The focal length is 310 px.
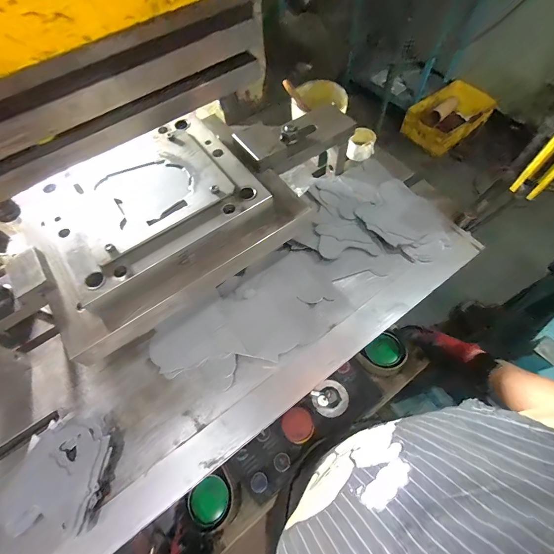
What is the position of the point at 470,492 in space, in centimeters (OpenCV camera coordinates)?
(12.7, 14.1, 20.2)

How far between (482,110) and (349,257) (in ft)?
6.81

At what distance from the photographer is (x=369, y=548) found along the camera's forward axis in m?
0.21

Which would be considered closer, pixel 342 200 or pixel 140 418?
pixel 140 418

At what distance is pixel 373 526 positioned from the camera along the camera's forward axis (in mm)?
218

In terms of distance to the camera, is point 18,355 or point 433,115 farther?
point 433,115

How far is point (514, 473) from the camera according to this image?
19.6 centimetres

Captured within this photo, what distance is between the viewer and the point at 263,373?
548mm

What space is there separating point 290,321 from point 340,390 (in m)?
0.18

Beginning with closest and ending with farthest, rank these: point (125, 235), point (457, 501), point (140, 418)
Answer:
1. point (457, 501)
2. point (125, 235)
3. point (140, 418)

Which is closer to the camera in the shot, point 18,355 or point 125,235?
point 125,235

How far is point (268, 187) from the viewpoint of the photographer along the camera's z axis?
1.839ft

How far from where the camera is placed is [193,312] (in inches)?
22.80

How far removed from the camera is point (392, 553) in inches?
7.65

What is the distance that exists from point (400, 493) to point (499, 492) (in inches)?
2.47

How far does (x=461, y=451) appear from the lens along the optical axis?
227 millimetres

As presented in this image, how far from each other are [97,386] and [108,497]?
0.597ft

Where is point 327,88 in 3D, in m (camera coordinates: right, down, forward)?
(0.127, -0.477, 0.783)

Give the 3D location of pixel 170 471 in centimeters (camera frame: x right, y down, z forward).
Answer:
(-17.5, 31.9, 50.7)

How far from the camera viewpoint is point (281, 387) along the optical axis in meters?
0.55

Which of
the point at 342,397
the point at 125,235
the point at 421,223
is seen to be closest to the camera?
the point at 125,235

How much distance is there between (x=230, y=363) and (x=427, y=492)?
1.275 feet

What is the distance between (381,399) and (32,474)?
59.6 centimetres
